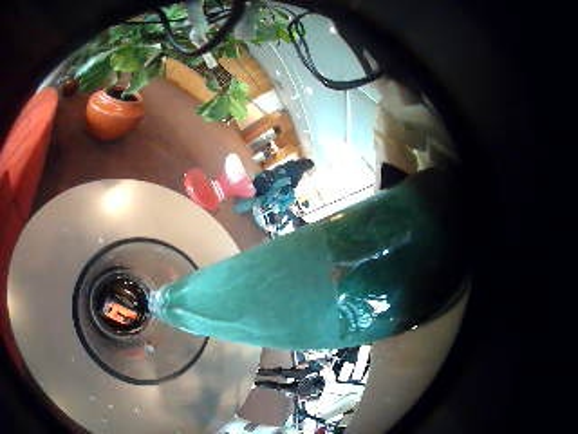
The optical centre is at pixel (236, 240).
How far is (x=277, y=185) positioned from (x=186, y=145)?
165.0cm

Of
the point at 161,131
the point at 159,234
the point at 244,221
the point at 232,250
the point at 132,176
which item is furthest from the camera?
the point at 244,221

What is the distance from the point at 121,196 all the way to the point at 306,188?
581.4cm

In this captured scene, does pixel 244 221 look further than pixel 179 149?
Yes

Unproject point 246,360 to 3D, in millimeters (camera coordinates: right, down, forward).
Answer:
(50, 481, 426)

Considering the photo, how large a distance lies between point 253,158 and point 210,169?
4.27m

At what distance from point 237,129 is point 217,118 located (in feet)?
19.59

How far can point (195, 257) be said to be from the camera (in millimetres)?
442

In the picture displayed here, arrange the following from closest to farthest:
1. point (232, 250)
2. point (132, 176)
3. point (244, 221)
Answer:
1. point (232, 250)
2. point (132, 176)
3. point (244, 221)

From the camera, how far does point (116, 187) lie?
0.28 metres

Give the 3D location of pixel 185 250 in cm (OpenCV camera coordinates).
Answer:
(-15.7, 3.1, 41.7)

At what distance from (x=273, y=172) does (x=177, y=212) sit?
6.828 ft

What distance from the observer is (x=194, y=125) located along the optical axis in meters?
2.36

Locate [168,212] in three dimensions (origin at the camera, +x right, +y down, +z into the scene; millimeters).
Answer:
(-215, -94, 415)

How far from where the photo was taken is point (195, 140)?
7.126 ft

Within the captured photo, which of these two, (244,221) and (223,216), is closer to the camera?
(223,216)

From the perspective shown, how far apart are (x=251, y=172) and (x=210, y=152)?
2166 millimetres

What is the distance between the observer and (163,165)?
137.0 centimetres

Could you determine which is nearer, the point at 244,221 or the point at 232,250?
the point at 232,250

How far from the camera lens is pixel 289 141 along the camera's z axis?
5.16 m

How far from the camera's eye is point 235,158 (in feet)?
3.86

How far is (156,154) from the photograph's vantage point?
1318 millimetres

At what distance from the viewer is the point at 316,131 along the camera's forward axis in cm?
327.3
